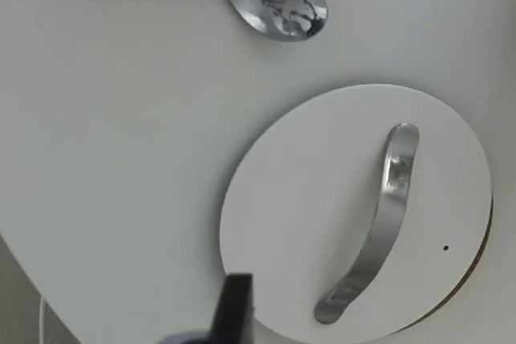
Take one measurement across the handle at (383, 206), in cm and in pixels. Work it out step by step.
Physical size ≈ 15.5 cm
Edges: (334, 322), (417, 128)
Size in the image = √((417 - 334)² + (322 - 128)²) = 211 px
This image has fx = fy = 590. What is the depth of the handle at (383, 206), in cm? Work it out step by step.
Depth = focal length × physical size / size in the image = 590 × 15.5 / 211 = 43.3 cm
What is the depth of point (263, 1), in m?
0.330
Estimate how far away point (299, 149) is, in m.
0.387
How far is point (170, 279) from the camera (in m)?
0.413
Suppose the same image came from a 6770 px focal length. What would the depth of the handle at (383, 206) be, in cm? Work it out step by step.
Depth = focal length × physical size / size in the image = 6770 × 15.5 / 211 = 497.3 cm
